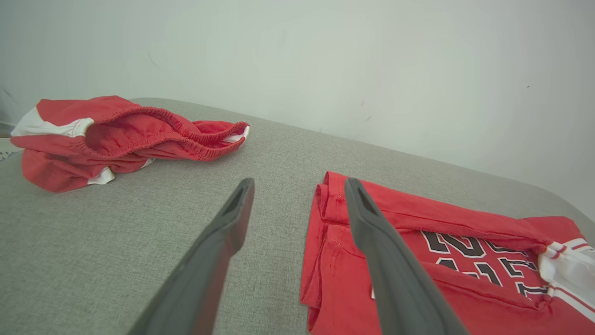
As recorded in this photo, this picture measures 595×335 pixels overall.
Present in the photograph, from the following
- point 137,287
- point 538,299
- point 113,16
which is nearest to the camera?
point 137,287

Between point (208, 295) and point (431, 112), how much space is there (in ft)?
2.23

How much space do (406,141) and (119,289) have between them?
67.4cm

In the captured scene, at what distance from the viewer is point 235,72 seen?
1.829 ft

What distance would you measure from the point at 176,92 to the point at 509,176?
1.03 meters

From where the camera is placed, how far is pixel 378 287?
0.218ft

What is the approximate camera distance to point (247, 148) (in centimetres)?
32.5

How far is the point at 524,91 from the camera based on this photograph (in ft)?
1.83

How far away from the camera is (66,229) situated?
0.18m

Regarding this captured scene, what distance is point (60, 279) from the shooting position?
15.3 centimetres

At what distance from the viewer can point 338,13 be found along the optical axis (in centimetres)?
48.7

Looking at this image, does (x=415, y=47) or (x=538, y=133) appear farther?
(x=538, y=133)

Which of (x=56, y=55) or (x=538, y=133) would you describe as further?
(x=538, y=133)

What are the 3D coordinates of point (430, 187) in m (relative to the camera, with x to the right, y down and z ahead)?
(0.213, 0.043, 0.353)

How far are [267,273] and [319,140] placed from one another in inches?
10.36

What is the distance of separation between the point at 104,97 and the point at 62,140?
0.292ft

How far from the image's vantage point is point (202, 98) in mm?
592

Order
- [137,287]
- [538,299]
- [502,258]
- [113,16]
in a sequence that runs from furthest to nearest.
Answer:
[113,16] → [502,258] → [538,299] → [137,287]

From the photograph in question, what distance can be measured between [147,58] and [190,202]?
1.646 feet

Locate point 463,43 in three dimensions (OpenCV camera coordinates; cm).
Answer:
(39.2, -27.3, 50.9)

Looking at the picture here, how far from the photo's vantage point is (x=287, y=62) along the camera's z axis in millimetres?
542

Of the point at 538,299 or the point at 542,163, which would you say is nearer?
the point at 538,299

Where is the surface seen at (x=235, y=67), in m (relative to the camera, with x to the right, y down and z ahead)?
(-0.145, -0.228, 0.550)
